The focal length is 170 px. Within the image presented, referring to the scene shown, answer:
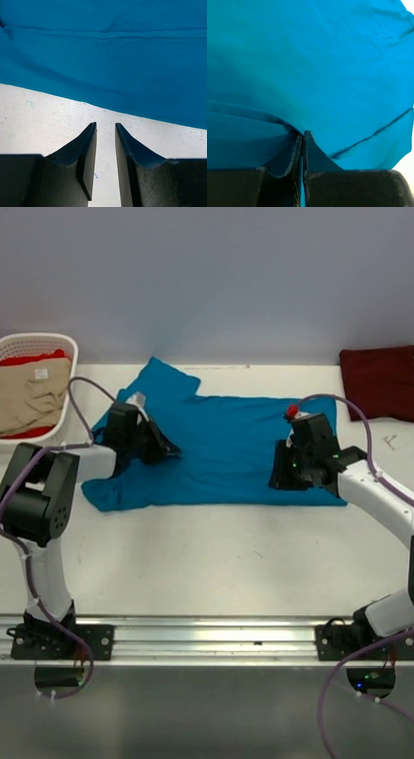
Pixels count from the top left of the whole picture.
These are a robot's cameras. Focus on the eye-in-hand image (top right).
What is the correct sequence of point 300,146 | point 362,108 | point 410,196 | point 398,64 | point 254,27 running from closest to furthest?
point 410,196 → point 300,146 → point 254,27 → point 362,108 → point 398,64

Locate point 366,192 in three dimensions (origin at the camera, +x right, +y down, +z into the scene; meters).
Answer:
(0.010, 0.017, 0.031)

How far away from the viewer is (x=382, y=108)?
0.303 metres

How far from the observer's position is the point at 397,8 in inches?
10.92

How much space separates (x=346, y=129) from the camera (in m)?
0.230

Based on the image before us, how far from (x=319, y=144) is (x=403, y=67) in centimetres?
26.7

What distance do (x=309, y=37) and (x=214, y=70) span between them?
0.092 meters

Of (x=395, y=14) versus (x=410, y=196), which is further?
(x=395, y=14)

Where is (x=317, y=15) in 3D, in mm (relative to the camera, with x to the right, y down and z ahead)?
(7, -86, 165)

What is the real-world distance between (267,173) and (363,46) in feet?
0.758

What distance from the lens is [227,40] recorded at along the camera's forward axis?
11.5 cm

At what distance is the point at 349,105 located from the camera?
228 mm

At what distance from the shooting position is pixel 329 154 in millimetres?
213

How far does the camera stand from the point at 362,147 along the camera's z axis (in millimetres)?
264

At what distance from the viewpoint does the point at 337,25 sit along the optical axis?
0.189m

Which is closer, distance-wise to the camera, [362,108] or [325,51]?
[325,51]

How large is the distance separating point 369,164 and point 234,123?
9.77 inches
